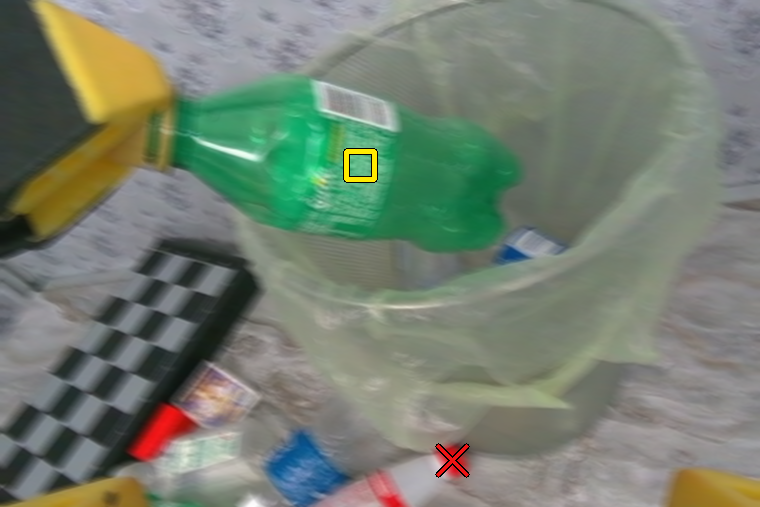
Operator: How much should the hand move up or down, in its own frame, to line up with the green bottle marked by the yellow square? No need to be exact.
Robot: 3cm up.
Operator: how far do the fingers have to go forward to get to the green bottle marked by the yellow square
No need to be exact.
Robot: Approximately 12cm.
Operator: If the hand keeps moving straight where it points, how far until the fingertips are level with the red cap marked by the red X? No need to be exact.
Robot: Approximately 27cm.
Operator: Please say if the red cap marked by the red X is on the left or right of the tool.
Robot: Right.
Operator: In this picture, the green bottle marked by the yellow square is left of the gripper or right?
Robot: Left.
